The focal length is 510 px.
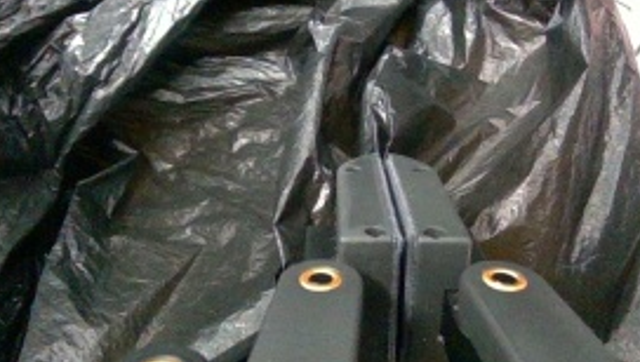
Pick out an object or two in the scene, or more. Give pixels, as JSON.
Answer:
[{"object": "bag", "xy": [125, 130]}]

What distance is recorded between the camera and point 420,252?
3.26 inches

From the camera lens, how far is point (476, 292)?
73 millimetres

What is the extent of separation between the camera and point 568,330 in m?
0.064

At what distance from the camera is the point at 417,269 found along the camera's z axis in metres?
0.084
